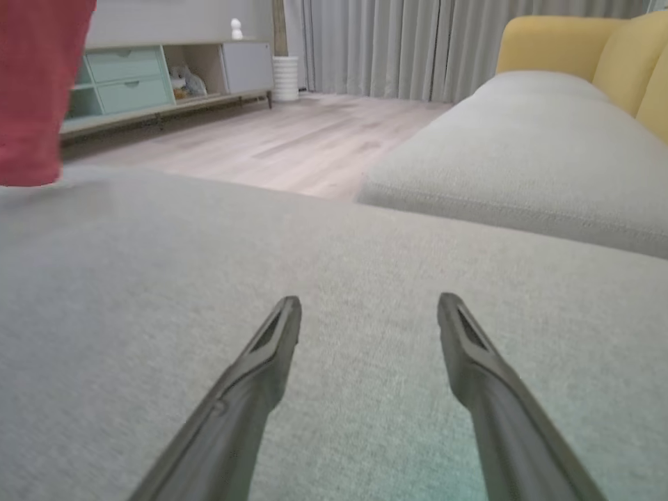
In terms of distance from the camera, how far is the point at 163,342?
7.09 inches

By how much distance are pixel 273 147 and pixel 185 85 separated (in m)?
0.978

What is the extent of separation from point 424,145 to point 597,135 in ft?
1.169

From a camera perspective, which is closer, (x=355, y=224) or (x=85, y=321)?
(x=85, y=321)

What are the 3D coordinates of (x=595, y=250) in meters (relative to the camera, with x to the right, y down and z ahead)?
(0.216, -0.001, 0.265)

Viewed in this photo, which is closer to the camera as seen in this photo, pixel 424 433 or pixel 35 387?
pixel 424 433

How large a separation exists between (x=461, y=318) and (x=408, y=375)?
0.076 m

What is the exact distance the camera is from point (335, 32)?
3.432 metres

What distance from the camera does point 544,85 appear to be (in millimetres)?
1416

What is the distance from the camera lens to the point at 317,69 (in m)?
3.664

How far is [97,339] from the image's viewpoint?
0.185 metres

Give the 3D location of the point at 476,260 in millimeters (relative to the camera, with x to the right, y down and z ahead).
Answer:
(103, 7, 241)

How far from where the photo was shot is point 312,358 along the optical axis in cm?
16.4

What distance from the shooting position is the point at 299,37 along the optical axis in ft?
11.767

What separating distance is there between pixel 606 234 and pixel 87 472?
0.519m

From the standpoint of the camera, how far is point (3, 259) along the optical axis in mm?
267

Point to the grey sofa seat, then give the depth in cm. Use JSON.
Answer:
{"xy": [126, 314], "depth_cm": 20.1}

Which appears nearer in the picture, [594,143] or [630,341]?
[630,341]
